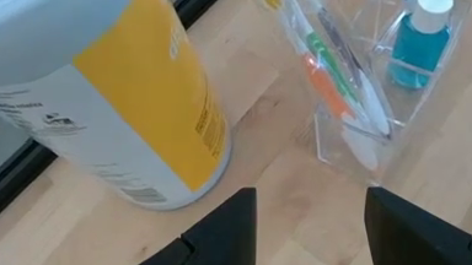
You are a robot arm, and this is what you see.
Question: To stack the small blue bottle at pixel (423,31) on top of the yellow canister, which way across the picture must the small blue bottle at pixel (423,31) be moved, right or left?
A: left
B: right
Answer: A

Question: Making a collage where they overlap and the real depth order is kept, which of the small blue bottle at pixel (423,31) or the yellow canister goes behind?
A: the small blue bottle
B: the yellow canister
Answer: A

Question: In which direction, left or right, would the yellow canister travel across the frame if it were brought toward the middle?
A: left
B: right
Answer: B

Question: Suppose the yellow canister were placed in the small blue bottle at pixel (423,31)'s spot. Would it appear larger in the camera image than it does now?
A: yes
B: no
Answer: B

